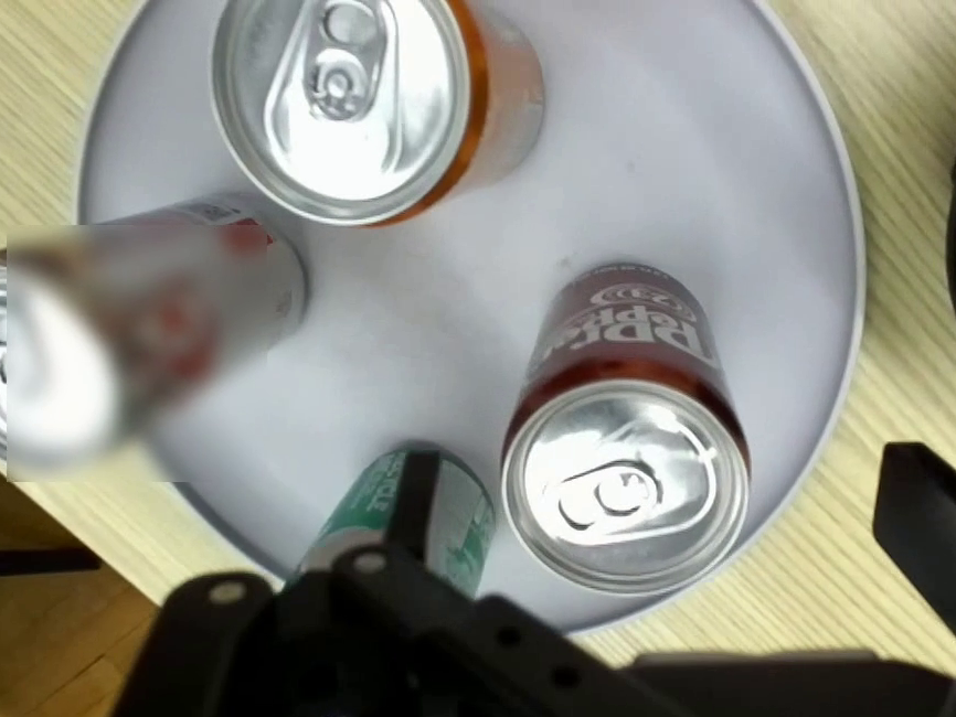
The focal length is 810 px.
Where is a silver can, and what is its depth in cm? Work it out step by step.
Position in the image: (102, 318)
Endpoints: (70, 234), (159, 407)
Size in pixels = √((159 − 70)² + (407 − 234)²) = 195 px
True size ≈ 4.9 cm
Depth = focal length × true size ÷ size in pixels = 810 × 4.9 ÷ 195 = 20.4 cm
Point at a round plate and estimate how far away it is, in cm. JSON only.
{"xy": [681, 178], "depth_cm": 25.2}
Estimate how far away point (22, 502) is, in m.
1.32
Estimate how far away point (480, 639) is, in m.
0.09
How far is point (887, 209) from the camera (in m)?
0.25
